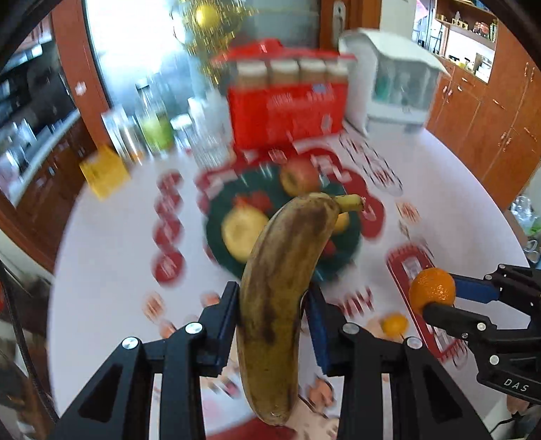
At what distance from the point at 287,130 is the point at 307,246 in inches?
15.74

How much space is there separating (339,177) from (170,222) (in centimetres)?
33.4

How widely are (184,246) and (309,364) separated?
0.251 meters

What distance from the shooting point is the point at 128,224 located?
1.169ft

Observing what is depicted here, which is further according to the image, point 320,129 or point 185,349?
point 320,129

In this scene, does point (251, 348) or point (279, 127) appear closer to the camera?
point (251, 348)

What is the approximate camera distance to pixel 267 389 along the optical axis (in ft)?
0.298

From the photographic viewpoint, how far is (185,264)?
306mm

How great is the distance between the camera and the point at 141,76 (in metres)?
0.399

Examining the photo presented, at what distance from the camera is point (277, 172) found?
1.274ft

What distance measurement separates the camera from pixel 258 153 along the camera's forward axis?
1.538 feet

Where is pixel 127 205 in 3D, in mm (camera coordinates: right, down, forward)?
(-302, -36, 389)

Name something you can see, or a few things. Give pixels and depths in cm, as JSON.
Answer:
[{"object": "small orange fruit", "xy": [394, 324], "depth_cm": 21.7}, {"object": "green plate", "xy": [344, 255], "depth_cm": 28.8}, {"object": "brown-spotted banana", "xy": [284, 294], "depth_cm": 9.9}]

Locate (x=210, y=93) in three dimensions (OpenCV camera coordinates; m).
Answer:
(-0.133, -0.290, 0.422)

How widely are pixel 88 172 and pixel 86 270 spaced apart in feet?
0.909

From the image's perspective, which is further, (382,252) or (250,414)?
(382,252)

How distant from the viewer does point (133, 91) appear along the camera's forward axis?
41.7cm

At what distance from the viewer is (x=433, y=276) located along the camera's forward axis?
124mm
